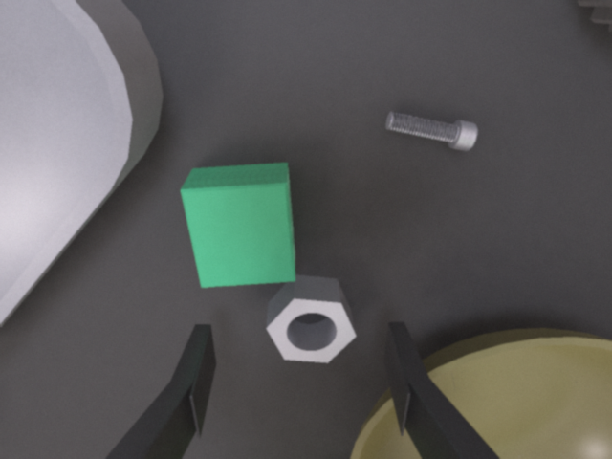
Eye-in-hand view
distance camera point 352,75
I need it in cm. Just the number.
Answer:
11.4
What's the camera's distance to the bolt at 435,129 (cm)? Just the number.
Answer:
11.6
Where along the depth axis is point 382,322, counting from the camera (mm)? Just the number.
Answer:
156
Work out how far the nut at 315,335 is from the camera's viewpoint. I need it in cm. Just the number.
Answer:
14.9
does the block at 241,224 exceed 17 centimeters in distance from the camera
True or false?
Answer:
False
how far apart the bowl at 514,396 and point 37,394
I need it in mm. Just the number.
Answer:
189
